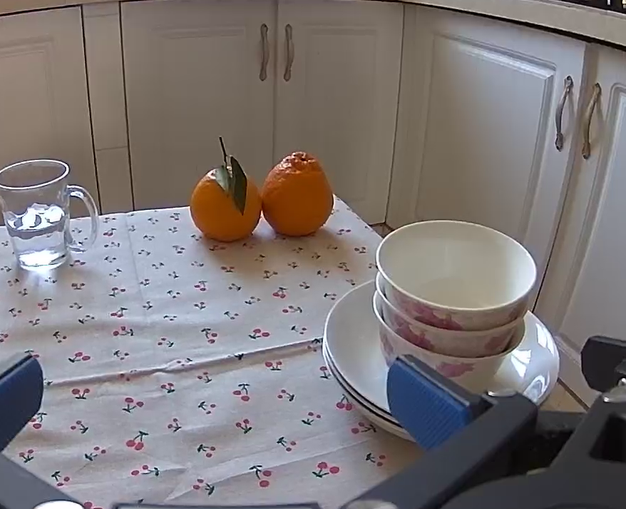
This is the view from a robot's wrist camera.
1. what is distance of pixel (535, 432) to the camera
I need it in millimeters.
102 millimeters
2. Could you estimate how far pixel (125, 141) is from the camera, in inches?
47.7 inches
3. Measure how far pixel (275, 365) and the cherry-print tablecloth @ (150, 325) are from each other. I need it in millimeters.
116 millimeters
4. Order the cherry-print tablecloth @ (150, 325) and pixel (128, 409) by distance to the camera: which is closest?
pixel (128, 409)
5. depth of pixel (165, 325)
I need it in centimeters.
44.3 centimeters
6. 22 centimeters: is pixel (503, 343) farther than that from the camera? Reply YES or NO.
YES
